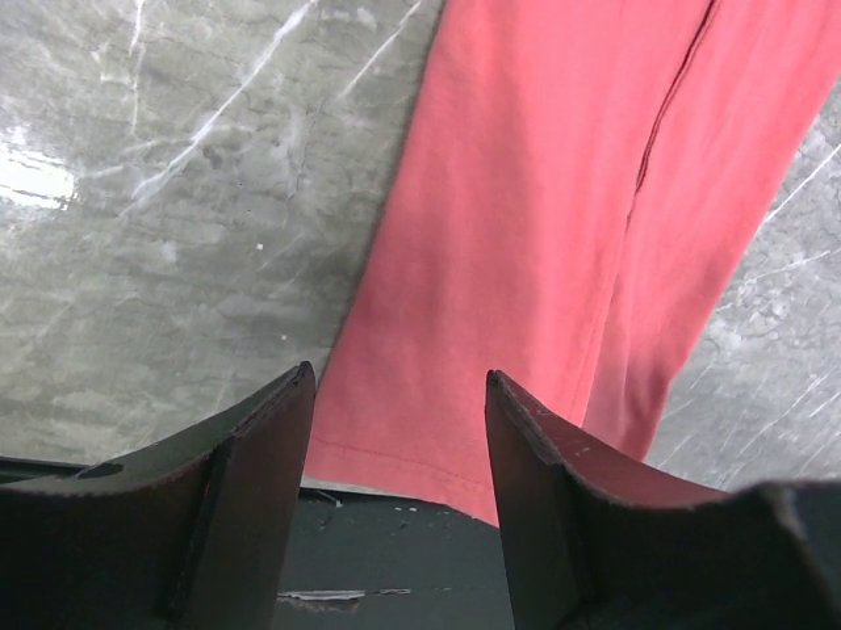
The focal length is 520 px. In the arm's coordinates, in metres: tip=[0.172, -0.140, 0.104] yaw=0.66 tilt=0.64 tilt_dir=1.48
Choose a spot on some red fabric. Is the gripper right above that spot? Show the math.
Red fabric: at (599, 147)
Where the gripper would land: (308, 274)
Error right in the image ≈ 0.150 m
Error up in the image ≈ 0.050 m
Image right, in the arm's axes = (cos(yaw), sin(yaw)) = (cos(0.66), sin(0.66)) = (0.790, 0.613)
Image up, in the arm's axes = (-sin(yaw), cos(yaw)) = (-0.613, 0.790)
Move = error right * image right + error up * image up = 0.150 * (0.790, 0.613) + 0.050 * (-0.613, 0.790) = (0.088, 0.131) m
New position = tip + move = (0.172, -0.140) + (0.088, 0.131) = (0.260, -0.009) m
Length of the move = sqrt(0.088^2 + 0.131^2) = 0.158 m
Lined up (within 0.02 m)? 0.158 >= 0.02, so no
